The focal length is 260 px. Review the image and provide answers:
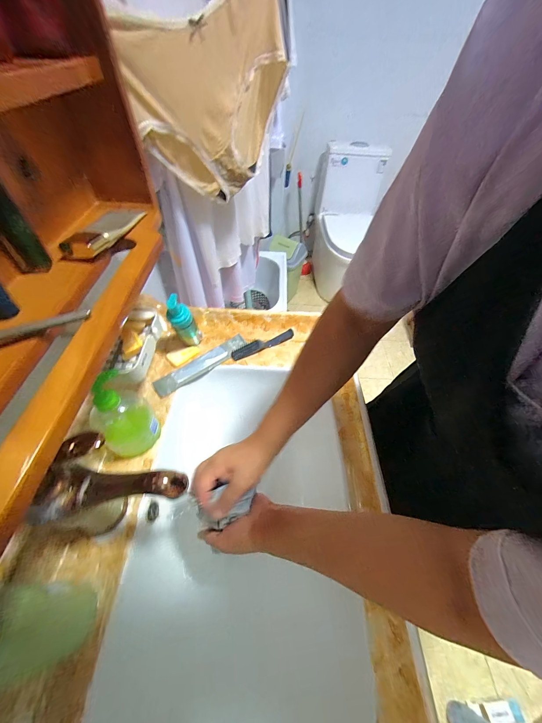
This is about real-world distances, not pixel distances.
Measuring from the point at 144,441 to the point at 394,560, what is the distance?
38.5cm

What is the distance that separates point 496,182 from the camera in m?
0.160

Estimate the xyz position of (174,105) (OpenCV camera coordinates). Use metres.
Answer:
(-0.159, -0.419, 0.427)

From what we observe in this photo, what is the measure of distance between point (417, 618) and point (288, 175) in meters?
2.039

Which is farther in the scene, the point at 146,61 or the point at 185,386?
the point at 185,386

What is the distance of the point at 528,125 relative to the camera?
0.137 metres

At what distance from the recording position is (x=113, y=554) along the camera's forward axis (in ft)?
1.193

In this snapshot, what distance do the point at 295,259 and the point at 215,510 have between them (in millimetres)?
1554

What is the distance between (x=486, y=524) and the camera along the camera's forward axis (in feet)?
0.927

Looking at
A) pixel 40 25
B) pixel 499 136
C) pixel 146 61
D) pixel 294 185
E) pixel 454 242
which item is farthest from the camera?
pixel 294 185

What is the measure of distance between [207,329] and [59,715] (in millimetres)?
565

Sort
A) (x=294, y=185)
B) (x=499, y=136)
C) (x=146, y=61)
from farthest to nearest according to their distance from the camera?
1. (x=294, y=185)
2. (x=146, y=61)
3. (x=499, y=136)

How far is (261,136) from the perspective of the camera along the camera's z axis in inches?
21.79

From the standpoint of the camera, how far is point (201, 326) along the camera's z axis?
61.0cm

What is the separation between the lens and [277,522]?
345 millimetres

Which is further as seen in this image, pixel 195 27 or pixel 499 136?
pixel 195 27

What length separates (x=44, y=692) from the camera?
10.94 inches

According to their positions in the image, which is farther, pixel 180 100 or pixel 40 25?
pixel 180 100

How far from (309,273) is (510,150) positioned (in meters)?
2.142

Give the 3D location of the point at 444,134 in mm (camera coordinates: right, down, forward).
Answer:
(113, -148, 170)

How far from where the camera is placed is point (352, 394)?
497mm

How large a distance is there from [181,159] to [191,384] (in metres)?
0.421

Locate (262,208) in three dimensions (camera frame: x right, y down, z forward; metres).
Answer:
(-0.027, -0.480, 0.819)
